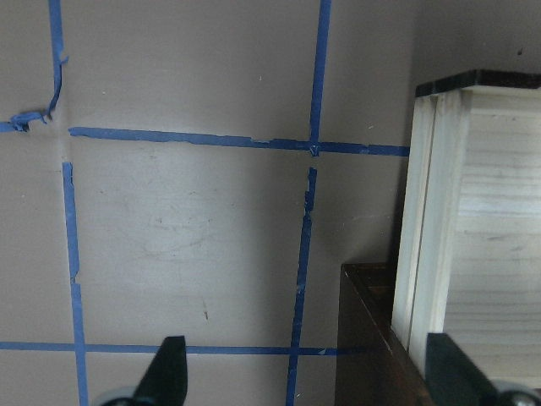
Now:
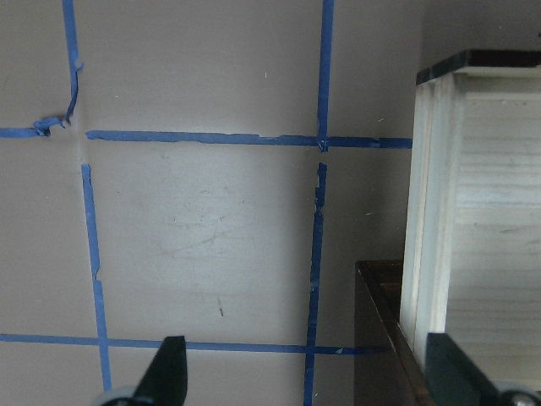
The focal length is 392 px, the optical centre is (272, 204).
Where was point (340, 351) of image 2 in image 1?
[323, 352]
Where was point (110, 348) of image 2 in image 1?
[87, 353]
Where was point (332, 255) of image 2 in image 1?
[319, 258]
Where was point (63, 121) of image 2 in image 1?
[45, 116]
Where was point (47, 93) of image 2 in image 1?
[27, 86]
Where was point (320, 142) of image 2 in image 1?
[312, 147]
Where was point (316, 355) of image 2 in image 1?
[300, 356]
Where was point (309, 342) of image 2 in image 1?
[293, 343]
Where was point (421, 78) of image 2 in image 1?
[422, 91]
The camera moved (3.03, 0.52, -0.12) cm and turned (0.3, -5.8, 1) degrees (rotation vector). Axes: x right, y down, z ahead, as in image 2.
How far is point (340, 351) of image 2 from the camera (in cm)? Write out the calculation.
Match in image 1: (323, 352)
Lens distortion: small
Without the rotation = (323, 352) rotated by (-0.3, 5.8, -1) degrees = (367, 356)
Shift in x = 367 - 340 = 27 px
Pixels from centre = 367 - 272 = 95 px
Depth = (focal length * move right - pixels from centre * move ahead) / shift = (392 * 3.03 - 95 * (-0.12)) / 27 = (1187.76 - (-11.4)) / 27 = 1199.16 / 27 = 44.4 cm
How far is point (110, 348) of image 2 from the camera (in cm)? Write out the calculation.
Match in image 1: (87, 353)
Lens distortion: small
Without the rotation = (87, 353) rotated by (-0.3, 5.8, -1) degrees = (136, 352)
Shift in x = 136 - 110 = 26 px
Pixels from centre = 136 - 272 = -136 px
Depth = (focal length * move right - pixels from centre * move ahead) / shift = (392 * 3.03 - (-136) * (-0.12)) / 26 = (1187.76 - 16.32) / 26 = 1171.44 / 26 = 45.1 cm
